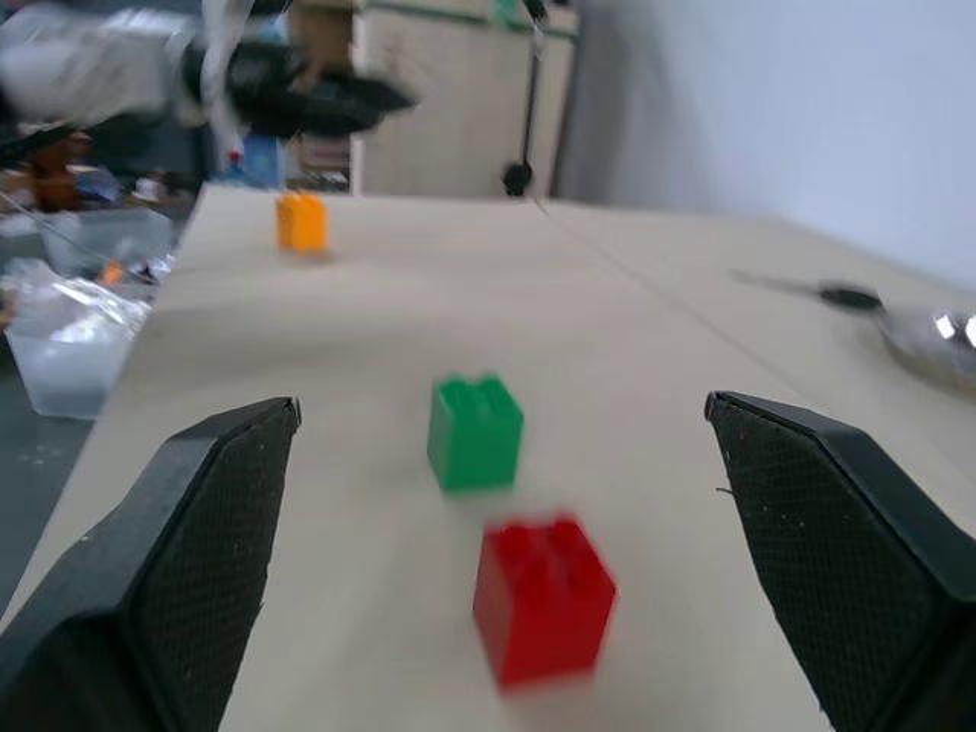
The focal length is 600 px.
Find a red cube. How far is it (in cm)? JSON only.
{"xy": [542, 601], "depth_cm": 16.1}
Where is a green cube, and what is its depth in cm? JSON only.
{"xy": [475, 433], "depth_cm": 24.2}
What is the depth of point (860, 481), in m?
0.068
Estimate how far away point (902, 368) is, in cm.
42.4
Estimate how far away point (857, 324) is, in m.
0.505
